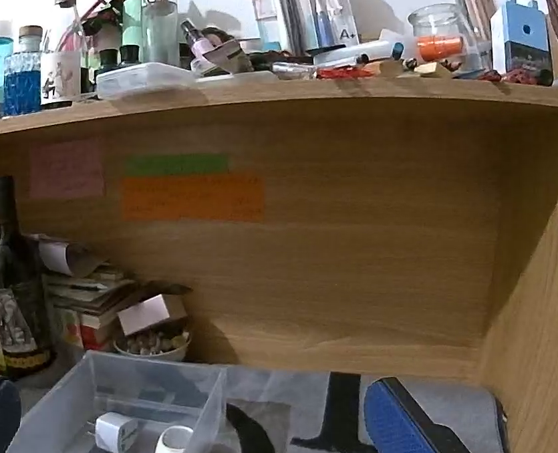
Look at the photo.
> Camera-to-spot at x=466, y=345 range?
52.4 cm
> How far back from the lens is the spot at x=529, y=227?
39.6 cm
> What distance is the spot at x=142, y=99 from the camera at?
31.7 cm
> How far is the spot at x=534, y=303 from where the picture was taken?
37.1 cm
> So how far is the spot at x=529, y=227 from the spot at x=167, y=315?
45.5 cm
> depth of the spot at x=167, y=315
51.2 cm
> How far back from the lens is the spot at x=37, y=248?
45.4 cm
